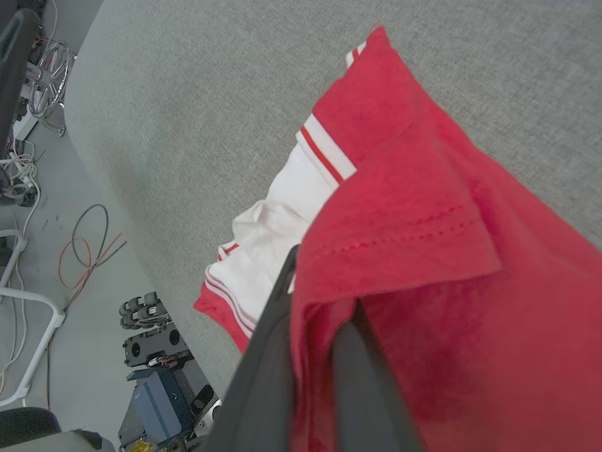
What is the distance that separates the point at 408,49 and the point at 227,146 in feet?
0.423

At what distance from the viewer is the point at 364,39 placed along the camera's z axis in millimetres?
171

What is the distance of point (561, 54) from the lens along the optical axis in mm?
126

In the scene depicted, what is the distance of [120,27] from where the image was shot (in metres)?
0.328

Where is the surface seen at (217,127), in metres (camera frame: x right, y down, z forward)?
(-0.062, -0.073, 0.226)

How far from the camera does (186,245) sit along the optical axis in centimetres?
23.7

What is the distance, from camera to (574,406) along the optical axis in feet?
0.349

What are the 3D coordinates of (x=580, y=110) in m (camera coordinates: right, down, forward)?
(0.113, -0.047, 0.121)

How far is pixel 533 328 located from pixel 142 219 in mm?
286

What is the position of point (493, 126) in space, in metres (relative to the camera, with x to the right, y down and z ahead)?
(0.086, -0.044, 0.135)

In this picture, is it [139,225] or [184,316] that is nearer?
[184,316]

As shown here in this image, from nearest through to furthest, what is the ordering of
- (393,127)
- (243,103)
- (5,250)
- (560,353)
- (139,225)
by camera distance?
(560,353) → (393,127) → (243,103) → (139,225) → (5,250)

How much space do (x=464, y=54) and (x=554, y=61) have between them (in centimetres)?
3.7

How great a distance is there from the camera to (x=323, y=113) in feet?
0.528

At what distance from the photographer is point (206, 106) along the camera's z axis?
234mm

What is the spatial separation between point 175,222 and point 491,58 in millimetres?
229

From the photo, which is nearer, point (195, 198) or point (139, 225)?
point (195, 198)

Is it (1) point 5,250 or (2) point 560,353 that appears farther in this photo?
(1) point 5,250

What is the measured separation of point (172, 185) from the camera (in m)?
0.251

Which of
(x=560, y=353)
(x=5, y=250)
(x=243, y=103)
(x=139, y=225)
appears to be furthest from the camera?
(x=5, y=250)

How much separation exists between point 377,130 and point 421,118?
0.020 metres

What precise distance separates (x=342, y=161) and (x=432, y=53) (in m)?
0.071

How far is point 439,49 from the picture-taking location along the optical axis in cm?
15.1
